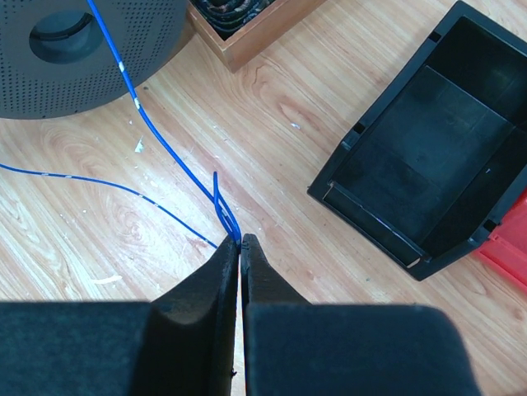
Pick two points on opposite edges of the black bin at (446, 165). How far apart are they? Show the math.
True size ≈ 11.9 cm
Opposite edges: (388, 86), (519, 194)
Size in the image = √((519 - 388)² + (194 - 86)²) = 170 px
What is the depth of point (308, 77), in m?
0.350
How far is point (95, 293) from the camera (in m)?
0.353
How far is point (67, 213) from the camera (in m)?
0.365
